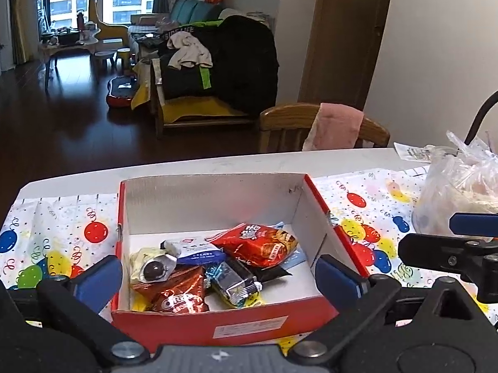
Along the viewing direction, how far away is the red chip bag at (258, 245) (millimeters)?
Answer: 396 mm
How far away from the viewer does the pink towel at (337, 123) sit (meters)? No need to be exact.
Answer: 0.93 m
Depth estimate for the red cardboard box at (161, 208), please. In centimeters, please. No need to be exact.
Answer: 46 cm
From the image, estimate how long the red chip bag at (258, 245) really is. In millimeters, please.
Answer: 108 mm
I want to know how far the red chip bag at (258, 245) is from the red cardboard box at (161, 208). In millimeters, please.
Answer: 157 mm
